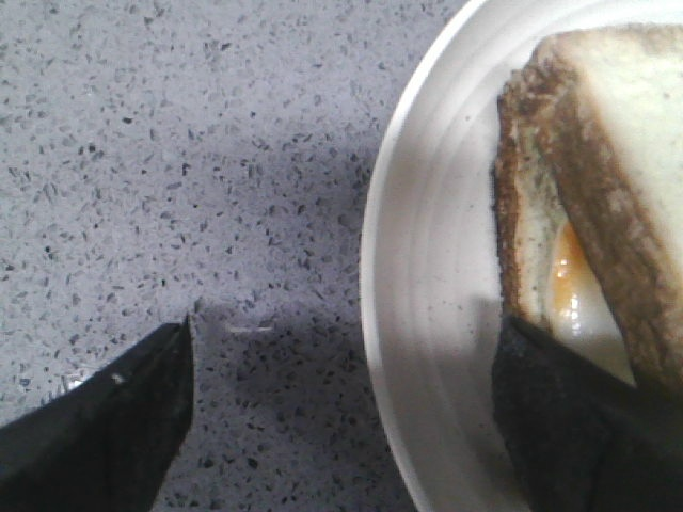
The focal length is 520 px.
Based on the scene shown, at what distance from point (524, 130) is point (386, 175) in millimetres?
37

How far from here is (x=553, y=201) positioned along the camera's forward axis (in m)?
0.122

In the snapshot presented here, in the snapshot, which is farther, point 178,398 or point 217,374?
point 217,374

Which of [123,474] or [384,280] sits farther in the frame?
[384,280]

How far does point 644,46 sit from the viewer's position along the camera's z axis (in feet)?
0.357

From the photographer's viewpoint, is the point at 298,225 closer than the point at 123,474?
No

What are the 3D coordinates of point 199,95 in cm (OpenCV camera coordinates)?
(-4.0, -3.8, 14.6)

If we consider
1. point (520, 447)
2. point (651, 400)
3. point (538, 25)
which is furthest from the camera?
point (538, 25)

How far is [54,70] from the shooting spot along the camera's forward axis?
0.145m

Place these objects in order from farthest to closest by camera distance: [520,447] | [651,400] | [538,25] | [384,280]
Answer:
[538,25] > [384,280] > [520,447] > [651,400]

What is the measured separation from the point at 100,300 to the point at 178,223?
0.028 metres

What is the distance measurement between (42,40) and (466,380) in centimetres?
14.7

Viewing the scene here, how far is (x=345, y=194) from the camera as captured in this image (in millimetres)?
144

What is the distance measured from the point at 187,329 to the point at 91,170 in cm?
6.2

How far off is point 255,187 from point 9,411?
0.083 meters

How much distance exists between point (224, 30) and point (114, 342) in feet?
0.296

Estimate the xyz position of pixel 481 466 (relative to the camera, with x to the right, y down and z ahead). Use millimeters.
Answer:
(33, 56, 126)

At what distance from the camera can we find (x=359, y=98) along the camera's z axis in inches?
5.83

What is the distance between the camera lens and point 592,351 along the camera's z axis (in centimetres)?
11.5

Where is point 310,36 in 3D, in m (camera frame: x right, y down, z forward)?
(-0.009, -0.056, 0.150)

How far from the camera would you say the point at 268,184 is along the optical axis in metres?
0.143

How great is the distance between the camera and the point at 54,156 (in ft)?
0.463

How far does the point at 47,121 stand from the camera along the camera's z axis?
0.143 metres
